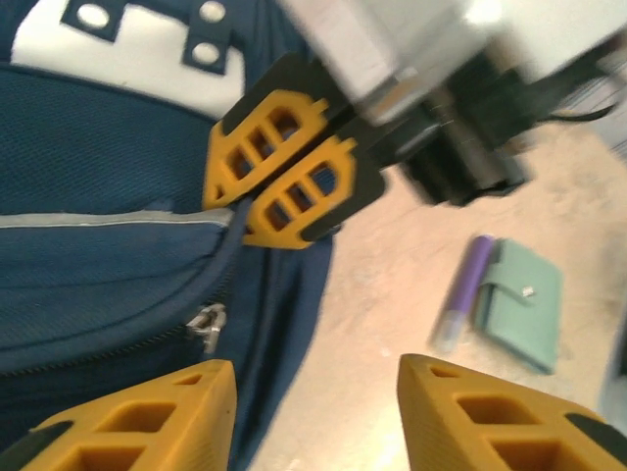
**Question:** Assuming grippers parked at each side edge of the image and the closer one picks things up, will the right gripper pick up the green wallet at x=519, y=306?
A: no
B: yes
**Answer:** B: yes

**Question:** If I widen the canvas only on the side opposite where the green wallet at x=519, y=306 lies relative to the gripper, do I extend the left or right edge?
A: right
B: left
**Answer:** B: left

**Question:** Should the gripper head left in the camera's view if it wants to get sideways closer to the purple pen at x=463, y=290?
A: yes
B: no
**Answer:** B: no

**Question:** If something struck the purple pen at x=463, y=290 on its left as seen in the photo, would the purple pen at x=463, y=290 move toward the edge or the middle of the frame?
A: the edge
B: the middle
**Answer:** A: the edge

